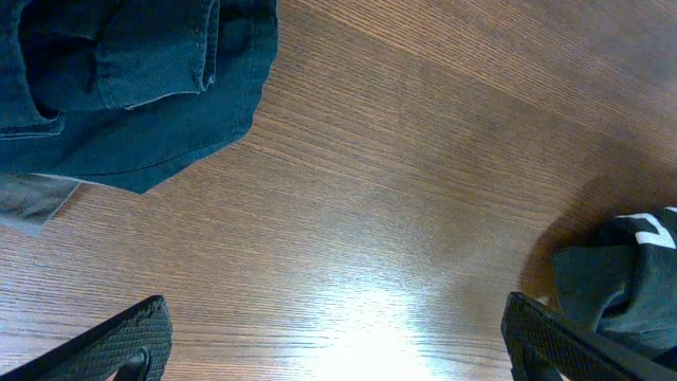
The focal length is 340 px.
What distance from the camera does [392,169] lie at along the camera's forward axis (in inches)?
10.99

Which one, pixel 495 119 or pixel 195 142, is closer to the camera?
pixel 195 142

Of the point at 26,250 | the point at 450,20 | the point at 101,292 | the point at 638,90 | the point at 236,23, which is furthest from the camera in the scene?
the point at 638,90

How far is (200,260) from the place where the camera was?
0.830ft

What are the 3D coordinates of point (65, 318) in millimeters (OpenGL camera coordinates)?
(-191, -88, -237)

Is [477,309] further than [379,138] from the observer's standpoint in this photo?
Yes

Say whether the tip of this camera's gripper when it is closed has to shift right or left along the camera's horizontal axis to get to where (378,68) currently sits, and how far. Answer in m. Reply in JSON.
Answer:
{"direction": "right", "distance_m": 0.029}

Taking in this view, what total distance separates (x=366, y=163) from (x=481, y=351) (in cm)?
25.5

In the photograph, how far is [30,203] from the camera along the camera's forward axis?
19.3cm

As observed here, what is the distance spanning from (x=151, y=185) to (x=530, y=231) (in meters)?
0.335

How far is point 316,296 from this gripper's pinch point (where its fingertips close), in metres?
0.203

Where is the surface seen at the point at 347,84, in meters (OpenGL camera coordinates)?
(0.006, 0.078, -0.250)

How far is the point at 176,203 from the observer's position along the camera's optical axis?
23.7cm

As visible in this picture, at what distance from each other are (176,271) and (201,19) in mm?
192

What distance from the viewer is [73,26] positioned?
12.0 centimetres

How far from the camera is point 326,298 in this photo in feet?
0.962

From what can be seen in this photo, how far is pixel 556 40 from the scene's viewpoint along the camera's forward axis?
29.3cm

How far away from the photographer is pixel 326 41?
0.238 m

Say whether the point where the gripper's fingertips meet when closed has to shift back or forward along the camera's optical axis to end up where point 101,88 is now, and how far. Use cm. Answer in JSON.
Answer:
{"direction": "forward", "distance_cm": 2.7}

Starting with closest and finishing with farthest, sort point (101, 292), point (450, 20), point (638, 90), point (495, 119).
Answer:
point (101, 292) → point (450, 20) → point (495, 119) → point (638, 90)

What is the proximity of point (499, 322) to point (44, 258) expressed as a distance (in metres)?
0.402

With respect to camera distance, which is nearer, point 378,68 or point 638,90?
point 378,68

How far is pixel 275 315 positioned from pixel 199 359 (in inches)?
2.70

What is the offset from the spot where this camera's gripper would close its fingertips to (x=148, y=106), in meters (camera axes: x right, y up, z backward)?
(-0.084, 0.072, -0.057)

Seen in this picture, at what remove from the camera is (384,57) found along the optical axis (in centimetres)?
25.3

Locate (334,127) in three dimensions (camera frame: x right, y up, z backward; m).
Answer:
(-0.004, 0.048, -0.256)

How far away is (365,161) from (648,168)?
0.331 meters
